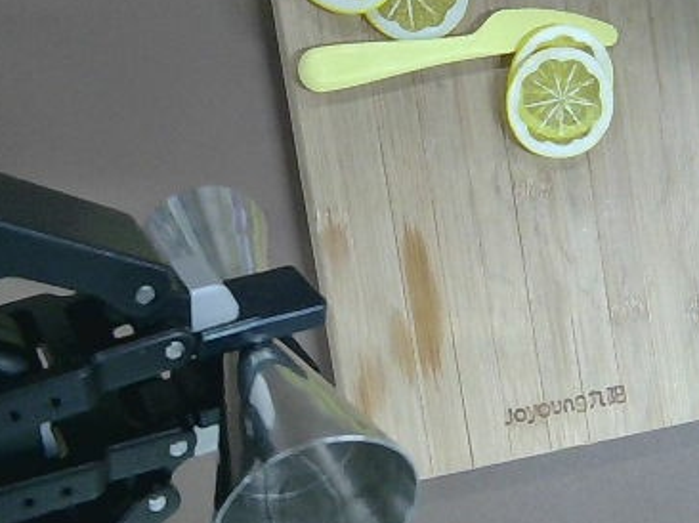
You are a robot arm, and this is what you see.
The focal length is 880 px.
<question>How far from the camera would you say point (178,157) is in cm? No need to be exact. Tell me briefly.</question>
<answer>46 cm.</answer>
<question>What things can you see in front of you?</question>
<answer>Cutting board, yellow knife, lemon slices, metal jigger</answer>
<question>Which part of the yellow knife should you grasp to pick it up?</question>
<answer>The rounded handle at its left end</answer>
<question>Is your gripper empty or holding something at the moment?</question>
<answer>It is holding a shiny metal double-ended cup by its narrow middle.</answer>
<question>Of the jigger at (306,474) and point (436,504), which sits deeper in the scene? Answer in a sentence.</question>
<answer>It's point (436,504).</answer>
